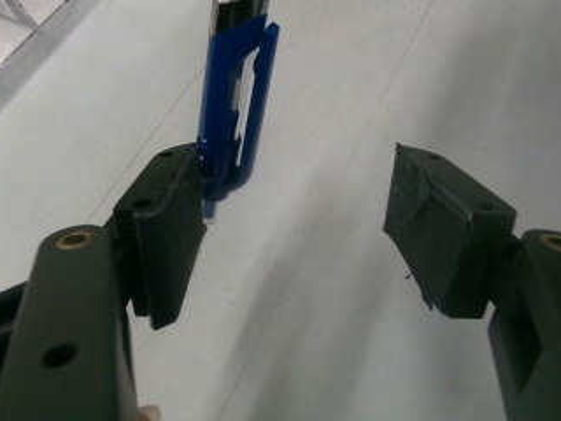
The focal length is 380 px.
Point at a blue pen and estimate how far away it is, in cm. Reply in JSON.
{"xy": [242, 34], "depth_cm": 9.4}
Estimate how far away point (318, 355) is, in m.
0.131
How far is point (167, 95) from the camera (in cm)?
19.4
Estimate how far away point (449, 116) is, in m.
0.166
